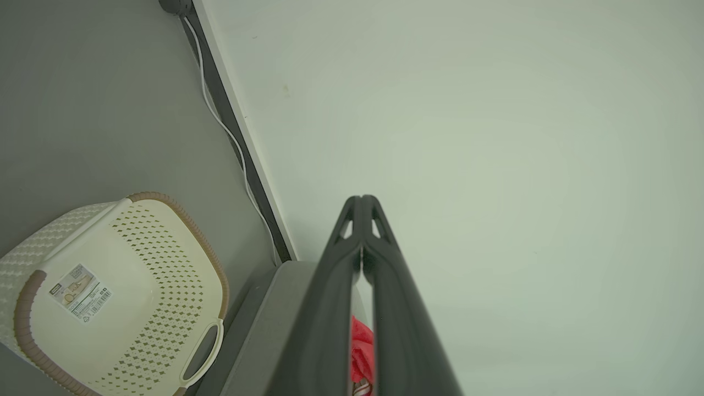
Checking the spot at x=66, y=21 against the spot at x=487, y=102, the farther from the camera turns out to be the spot at x=487, y=102.
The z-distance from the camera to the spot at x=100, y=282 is 393 mm.
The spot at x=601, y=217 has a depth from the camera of 639 mm.
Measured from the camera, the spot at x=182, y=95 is 560 mm away.
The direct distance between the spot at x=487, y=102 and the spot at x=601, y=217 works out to 437 mm.
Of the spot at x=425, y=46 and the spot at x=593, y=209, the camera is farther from the spot at x=593, y=209.
